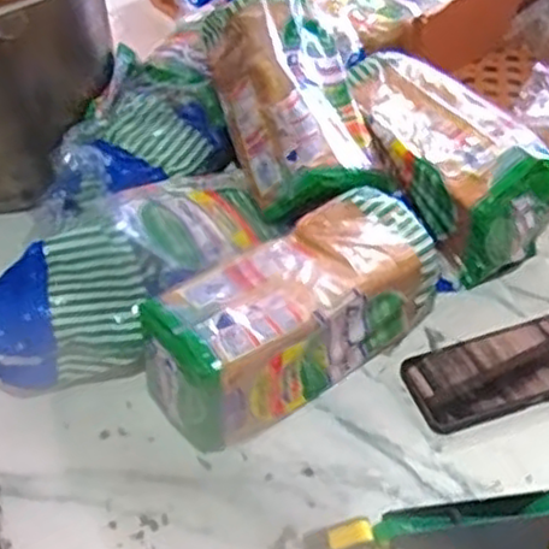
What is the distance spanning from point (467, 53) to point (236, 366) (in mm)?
615

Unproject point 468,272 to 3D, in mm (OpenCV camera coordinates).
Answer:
(195, -2, 833)

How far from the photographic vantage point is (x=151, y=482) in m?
0.70

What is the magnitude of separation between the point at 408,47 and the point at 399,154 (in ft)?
0.64

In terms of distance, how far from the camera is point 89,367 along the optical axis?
740 mm

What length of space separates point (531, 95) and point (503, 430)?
401 millimetres

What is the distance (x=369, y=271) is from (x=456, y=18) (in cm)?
46.9

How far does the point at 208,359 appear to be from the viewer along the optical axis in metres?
0.64

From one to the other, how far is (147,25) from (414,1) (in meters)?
0.51

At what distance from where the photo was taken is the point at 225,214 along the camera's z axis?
81.6 centimetres

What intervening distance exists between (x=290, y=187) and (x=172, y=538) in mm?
363

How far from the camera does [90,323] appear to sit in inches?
28.70

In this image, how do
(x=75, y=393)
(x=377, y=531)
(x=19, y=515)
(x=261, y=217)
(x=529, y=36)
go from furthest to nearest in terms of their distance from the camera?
1. (x=529, y=36)
2. (x=261, y=217)
3. (x=75, y=393)
4. (x=19, y=515)
5. (x=377, y=531)

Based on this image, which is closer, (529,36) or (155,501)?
(155,501)

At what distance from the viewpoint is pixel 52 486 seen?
0.70 metres

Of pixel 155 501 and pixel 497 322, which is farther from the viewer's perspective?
pixel 497 322

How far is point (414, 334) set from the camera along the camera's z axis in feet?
2.63

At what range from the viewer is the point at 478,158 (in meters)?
0.83

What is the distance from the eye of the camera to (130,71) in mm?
929

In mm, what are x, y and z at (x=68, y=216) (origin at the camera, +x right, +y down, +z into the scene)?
(-226, -64, 871)

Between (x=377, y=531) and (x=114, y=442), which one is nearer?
(x=377, y=531)

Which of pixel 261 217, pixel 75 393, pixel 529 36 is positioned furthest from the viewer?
pixel 529 36

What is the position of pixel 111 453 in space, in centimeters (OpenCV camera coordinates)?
(-14.6, 15.8, 72.0)
